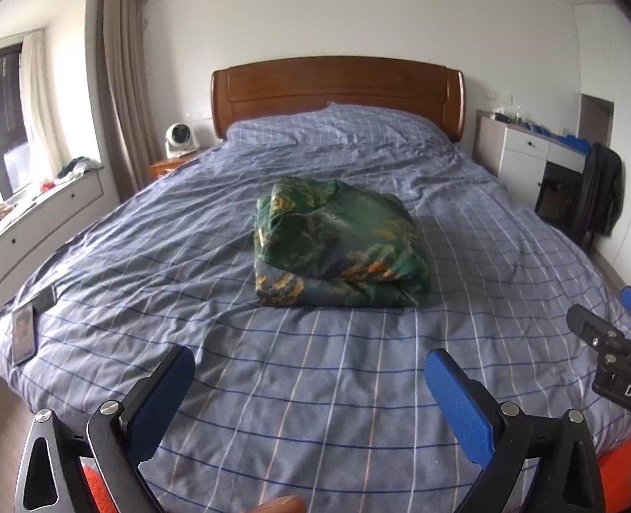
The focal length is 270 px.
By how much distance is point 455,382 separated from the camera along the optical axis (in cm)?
7.8

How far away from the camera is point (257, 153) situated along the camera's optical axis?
3.977 feet

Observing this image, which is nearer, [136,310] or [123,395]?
[123,395]

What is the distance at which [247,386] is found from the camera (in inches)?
11.24

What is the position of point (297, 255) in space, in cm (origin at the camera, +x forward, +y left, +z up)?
(34.0, 2.2, 0.1)

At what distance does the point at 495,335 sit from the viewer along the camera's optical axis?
32.2 cm

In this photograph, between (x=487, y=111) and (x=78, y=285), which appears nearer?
(x=78, y=285)

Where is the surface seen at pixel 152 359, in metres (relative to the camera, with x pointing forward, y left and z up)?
(0.303, 0.221, -0.137)

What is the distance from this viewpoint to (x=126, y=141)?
5.189 ft

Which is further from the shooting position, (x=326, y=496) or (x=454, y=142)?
(x=454, y=142)

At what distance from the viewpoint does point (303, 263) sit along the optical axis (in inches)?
13.47

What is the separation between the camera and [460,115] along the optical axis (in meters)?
1.520

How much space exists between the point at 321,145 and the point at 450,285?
43.17 inches

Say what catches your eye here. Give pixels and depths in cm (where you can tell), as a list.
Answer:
- green patterned garment (338,248): 35.4 cm
- white desk (529,155): 130.7 cm
- dark jacket (602,195)
- low cabinet (36,217)
- wooden headboard (338,89): 154.2 cm
- phone (23,331)

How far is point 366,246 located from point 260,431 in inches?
10.14

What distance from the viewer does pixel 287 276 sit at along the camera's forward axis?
0.387 metres

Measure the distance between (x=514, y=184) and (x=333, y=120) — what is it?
126.7 cm

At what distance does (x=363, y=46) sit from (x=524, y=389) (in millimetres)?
1988
